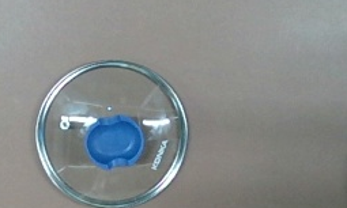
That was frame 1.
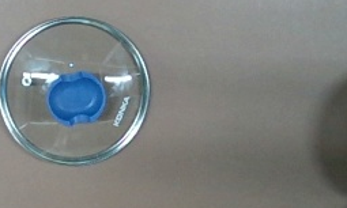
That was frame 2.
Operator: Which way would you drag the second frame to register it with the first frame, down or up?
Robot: down
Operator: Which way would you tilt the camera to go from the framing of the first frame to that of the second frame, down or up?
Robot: down
